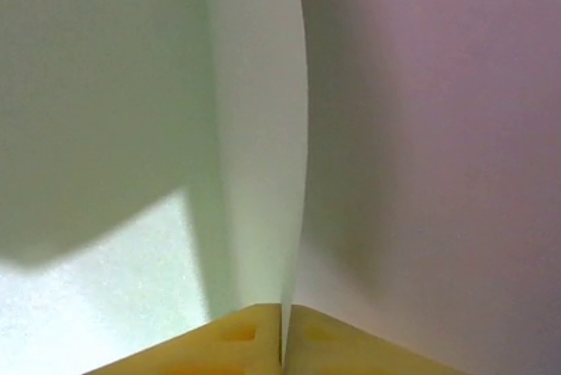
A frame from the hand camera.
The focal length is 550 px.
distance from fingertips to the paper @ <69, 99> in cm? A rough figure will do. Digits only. 6
